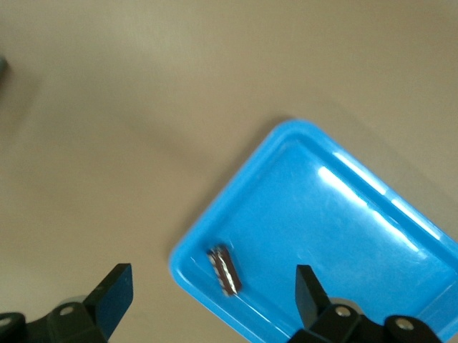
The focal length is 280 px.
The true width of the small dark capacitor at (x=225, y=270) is 25 millimetres.
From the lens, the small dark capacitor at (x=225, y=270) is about 357 millimetres away.
